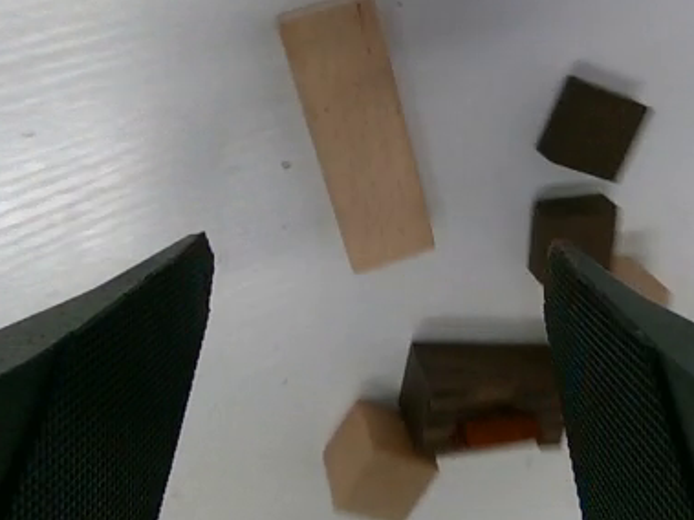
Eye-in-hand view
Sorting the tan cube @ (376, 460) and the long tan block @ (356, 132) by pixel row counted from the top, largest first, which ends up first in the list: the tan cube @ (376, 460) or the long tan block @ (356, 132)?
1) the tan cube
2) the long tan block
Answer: 1
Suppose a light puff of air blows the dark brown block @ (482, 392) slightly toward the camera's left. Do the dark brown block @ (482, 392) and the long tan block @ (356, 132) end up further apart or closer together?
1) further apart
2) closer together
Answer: 2
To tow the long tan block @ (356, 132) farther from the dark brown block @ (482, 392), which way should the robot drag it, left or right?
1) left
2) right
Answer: 1
